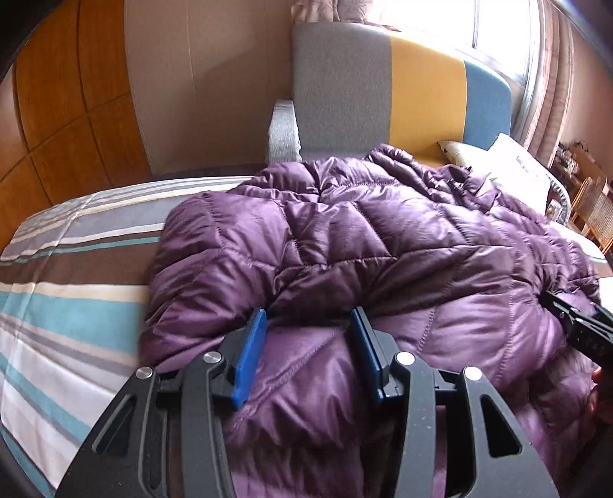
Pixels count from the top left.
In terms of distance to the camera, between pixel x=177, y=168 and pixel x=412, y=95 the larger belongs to pixel x=177, y=168.
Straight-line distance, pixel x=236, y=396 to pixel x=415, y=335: 8 cm.
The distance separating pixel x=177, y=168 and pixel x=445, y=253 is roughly 151 cm.
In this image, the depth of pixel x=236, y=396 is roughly 6 cm.
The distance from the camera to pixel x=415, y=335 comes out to 10 cm.
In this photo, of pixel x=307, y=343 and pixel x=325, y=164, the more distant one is pixel x=325, y=164.
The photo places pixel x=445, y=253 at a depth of 11 cm.
